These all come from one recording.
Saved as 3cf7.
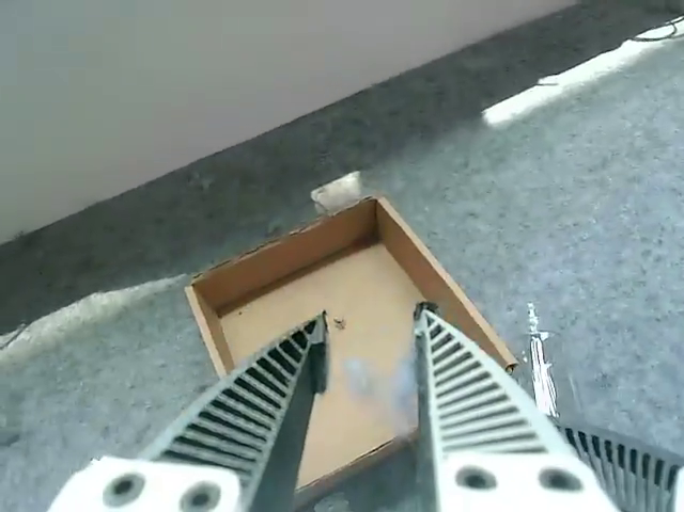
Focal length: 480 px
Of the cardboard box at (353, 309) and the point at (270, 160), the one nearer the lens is the cardboard box at (353, 309).
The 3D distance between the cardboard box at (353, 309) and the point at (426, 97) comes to 24.6 cm.
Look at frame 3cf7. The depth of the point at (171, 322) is 35.4 cm.
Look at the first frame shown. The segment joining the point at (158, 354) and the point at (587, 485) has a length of 31.8 cm.
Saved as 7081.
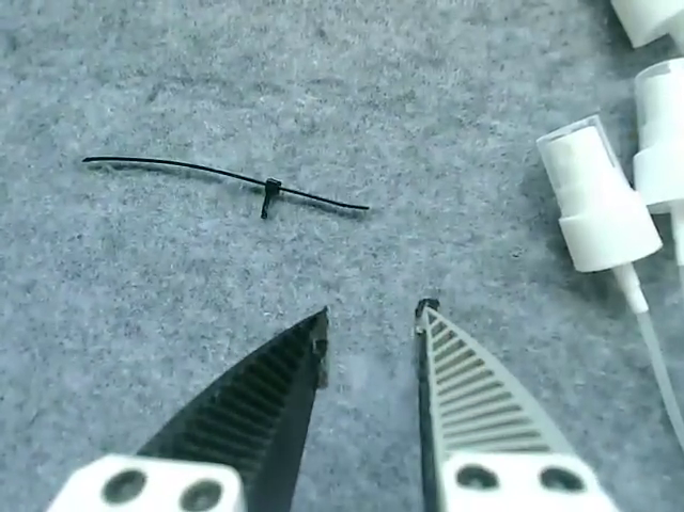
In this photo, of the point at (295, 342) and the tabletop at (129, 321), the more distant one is the tabletop at (129, 321).
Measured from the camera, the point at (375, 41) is 16.9 cm away.
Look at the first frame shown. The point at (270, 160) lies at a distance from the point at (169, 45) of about 12.3 cm.
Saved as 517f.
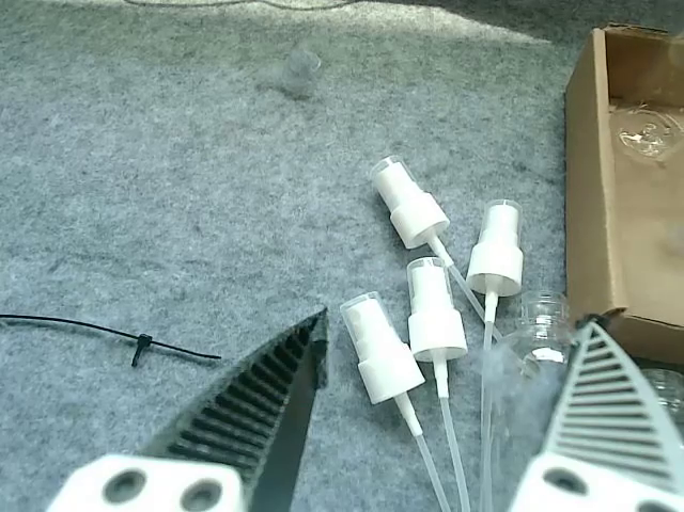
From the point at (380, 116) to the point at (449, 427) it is 16.4 cm.
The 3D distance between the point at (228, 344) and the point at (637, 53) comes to 24.1 cm.
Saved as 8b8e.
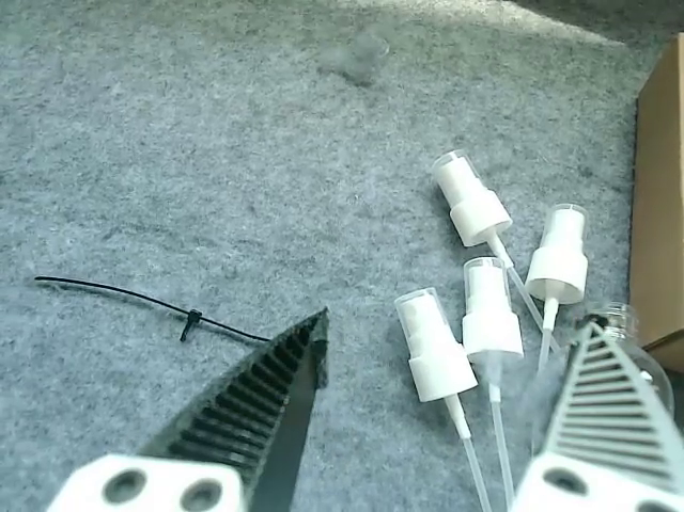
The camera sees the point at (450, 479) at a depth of 18.2 cm.
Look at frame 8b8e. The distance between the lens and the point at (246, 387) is 9.7 cm.
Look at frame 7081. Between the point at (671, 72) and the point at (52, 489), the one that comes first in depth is the point at (671, 72).
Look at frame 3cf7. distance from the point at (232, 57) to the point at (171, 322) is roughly 21.9 cm
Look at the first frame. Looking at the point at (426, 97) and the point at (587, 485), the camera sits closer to the point at (587, 485).
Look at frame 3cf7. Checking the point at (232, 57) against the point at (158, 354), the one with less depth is the point at (158, 354).
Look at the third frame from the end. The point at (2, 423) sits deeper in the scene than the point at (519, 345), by 3.0 cm.
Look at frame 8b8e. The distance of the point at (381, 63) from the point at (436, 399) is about 18.7 cm.
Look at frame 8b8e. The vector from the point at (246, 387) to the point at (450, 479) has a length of 11.9 cm.
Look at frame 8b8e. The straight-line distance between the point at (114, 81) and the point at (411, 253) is 19.0 cm.
